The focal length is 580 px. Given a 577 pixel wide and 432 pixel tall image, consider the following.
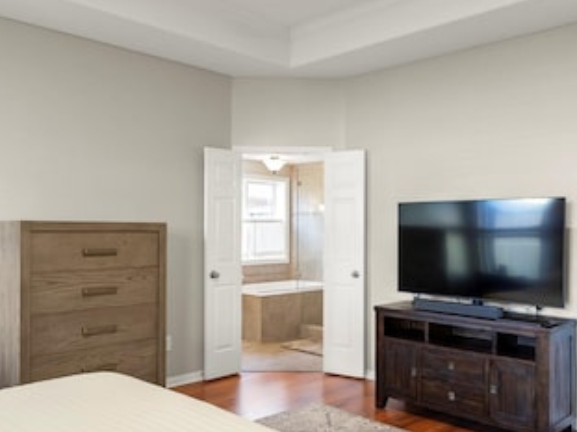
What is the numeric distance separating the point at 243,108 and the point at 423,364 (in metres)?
2.62

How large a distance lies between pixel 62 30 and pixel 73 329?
6.60 ft

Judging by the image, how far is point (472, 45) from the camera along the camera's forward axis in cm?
414

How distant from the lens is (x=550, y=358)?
3.27 meters

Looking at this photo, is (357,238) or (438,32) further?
(357,238)

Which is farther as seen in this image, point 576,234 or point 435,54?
point 435,54

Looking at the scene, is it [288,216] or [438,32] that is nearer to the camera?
[438,32]

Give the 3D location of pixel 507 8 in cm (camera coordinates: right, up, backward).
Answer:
(131, 124, -343)

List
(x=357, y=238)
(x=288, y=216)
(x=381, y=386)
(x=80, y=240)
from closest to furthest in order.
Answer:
(x=80, y=240) < (x=381, y=386) < (x=357, y=238) < (x=288, y=216)

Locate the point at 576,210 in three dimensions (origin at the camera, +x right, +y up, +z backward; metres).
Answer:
(1.83, 0.04, -3.65)

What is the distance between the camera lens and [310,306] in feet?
21.9

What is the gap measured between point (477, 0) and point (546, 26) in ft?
1.87

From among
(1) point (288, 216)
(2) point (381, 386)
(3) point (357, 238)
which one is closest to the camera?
(2) point (381, 386)

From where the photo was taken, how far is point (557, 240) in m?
3.52

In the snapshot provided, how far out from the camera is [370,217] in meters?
4.86

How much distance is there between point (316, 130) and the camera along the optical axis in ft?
16.6

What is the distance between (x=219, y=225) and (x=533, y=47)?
2.73 m

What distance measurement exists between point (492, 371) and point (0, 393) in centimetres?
267

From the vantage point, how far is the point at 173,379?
4613 millimetres

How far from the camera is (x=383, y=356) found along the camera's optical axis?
160 inches

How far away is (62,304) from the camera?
10.7 ft

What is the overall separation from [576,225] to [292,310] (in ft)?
11.4

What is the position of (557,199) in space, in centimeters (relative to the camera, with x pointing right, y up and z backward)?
(165, 10, -353)
